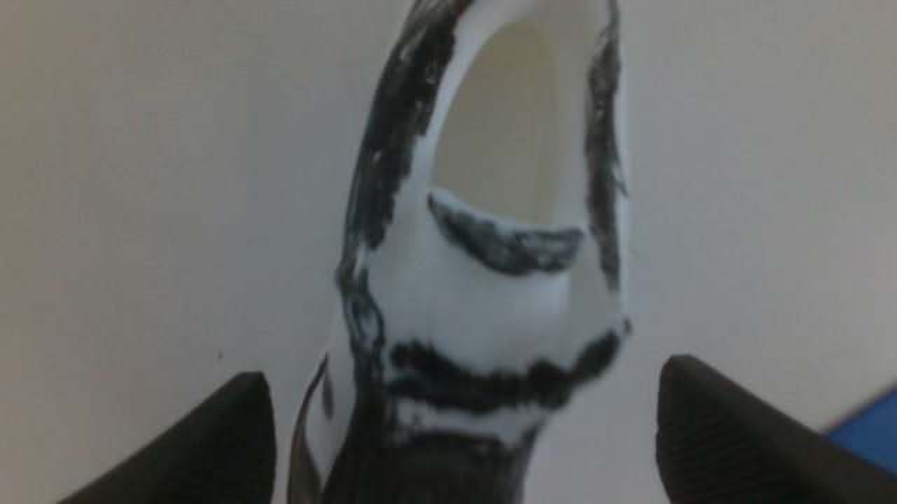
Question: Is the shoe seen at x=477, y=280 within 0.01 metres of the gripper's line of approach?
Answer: No.

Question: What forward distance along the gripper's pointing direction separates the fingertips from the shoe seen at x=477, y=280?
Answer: Estimated 11 millimetres.

